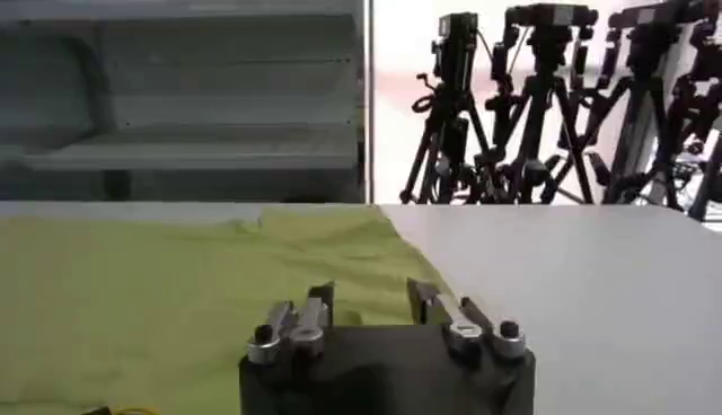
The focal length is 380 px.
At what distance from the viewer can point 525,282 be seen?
13.02 inches

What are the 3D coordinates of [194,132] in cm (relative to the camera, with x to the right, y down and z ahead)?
(-55.3, -26.6, 120.4)

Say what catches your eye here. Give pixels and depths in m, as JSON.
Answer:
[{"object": "shirt", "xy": [168, 293], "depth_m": 0.321}]

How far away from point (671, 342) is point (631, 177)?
0.962 meters

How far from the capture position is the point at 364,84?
80.7cm

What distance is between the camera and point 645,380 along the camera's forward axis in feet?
0.762

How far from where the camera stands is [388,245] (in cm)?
38.9

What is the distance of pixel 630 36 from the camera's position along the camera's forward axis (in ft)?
3.375

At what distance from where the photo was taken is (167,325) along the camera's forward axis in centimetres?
28.5

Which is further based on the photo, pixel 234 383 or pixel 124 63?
pixel 124 63

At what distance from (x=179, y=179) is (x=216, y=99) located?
0.323 m

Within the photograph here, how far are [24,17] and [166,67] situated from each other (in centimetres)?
39.1

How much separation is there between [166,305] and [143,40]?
1.244 meters

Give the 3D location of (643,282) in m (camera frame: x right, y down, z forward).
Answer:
(0.247, 0.060, 0.329)

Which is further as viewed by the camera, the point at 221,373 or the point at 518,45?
the point at 518,45

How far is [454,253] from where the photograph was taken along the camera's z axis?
14.86 inches

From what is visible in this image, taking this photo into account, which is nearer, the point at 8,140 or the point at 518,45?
the point at 8,140

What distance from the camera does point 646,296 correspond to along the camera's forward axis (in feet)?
1.018
